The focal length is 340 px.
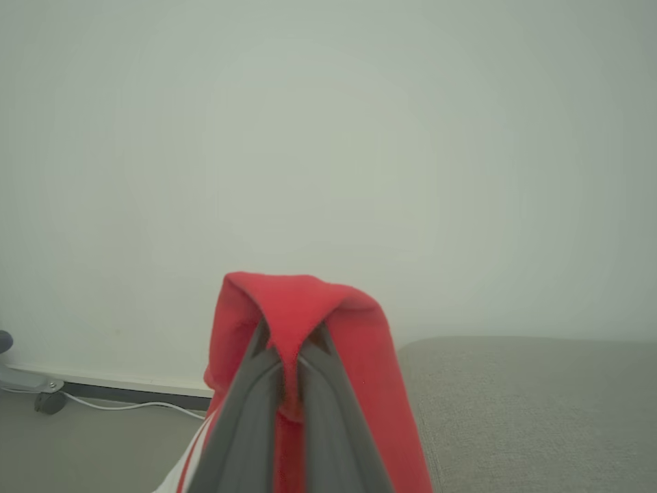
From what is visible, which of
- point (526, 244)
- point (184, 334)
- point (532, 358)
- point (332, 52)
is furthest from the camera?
point (184, 334)

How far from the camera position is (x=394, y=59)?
1.745ft

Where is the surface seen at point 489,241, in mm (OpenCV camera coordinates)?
(275, -7, 623)

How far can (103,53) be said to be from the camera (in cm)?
54.2

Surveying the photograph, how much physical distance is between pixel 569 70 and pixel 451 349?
1.397 ft

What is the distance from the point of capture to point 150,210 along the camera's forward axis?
627 mm

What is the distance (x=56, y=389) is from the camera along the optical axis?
73.4cm

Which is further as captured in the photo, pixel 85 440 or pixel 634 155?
pixel 85 440

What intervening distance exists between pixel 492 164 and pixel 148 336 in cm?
76.9

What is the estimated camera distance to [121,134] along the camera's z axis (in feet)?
1.91

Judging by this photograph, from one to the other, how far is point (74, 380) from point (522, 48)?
3.720ft

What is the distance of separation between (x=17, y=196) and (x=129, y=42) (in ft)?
1.31

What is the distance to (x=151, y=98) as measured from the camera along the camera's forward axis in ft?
1.85

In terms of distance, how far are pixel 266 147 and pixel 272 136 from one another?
0.02 meters

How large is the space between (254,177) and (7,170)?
1.679 feet

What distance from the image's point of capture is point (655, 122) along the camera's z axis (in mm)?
542

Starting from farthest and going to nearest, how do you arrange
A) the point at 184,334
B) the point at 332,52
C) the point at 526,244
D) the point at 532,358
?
the point at 184,334
the point at 526,244
the point at 332,52
the point at 532,358

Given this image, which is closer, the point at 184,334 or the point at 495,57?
the point at 495,57

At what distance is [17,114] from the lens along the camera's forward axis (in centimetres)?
57.3

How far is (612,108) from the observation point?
0.54 meters

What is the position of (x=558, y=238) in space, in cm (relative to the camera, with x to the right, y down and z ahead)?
(38.4, -1.2, 61.5)

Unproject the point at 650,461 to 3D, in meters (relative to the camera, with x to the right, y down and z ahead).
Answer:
(0.273, 0.182, 0.290)

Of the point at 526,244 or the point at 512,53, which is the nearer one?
the point at 512,53
